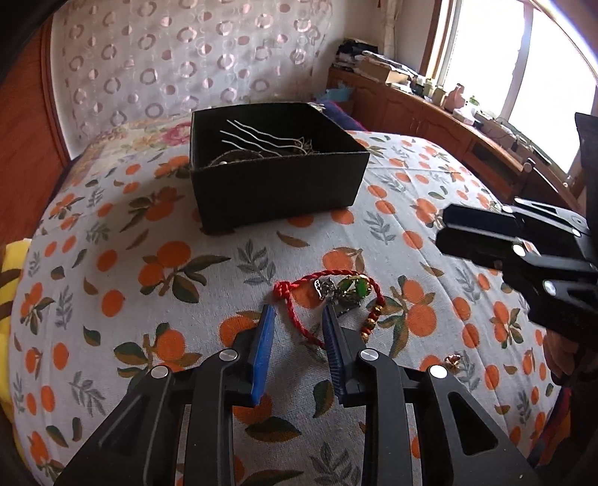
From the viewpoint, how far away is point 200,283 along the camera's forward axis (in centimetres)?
13.7

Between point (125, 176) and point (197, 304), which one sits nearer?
point (197, 304)

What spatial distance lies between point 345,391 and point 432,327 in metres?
0.107

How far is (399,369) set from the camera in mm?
71

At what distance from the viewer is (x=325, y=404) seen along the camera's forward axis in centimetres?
10.2

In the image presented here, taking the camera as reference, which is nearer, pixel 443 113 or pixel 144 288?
pixel 144 288

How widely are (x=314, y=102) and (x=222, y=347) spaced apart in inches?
59.74

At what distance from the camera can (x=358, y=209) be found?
199 mm

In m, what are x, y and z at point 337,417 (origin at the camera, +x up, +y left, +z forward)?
(-0.086, -0.020, 0.098)

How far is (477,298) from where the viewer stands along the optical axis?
154mm

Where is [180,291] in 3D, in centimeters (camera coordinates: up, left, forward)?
(-2.3, 7.5, 13.2)

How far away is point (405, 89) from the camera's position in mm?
1208

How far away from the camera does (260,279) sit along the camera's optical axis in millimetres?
144

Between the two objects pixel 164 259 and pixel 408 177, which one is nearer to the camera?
pixel 164 259

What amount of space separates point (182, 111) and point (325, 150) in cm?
195.5

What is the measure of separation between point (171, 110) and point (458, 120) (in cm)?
210.3

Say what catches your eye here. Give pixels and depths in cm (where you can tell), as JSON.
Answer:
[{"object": "window", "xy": [523, 67]}, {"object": "bedspread", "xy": [149, 284], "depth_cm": 13.1}, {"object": "black box", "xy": [276, 187], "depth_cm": 15.0}]

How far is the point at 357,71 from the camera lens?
1.431m
